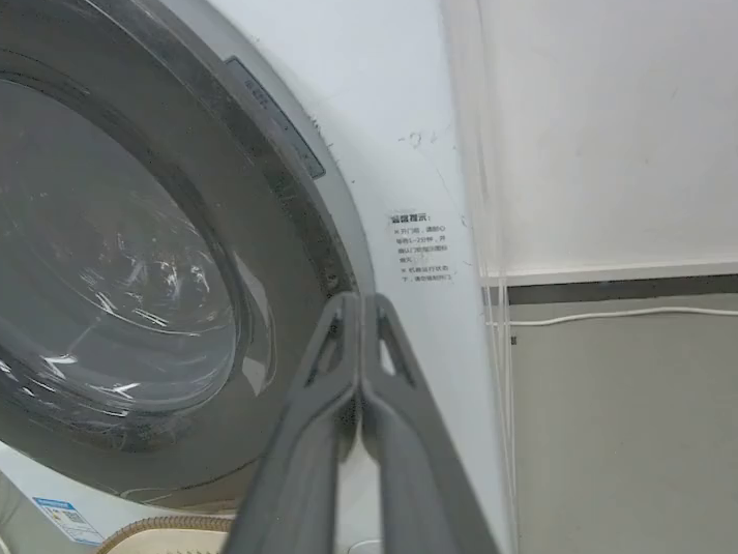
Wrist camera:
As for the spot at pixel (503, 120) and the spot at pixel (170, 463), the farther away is the spot at pixel (503, 120).
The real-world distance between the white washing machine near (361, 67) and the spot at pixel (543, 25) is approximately 0.56 metres.
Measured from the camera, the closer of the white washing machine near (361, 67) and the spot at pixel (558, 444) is the white washing machine near (361, 67).
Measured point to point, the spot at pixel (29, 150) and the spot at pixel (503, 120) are 0.63 metres apart.
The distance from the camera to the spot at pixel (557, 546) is 0.60 metres.
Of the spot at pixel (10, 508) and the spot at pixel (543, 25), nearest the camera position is the spot at pixel (543, 25).
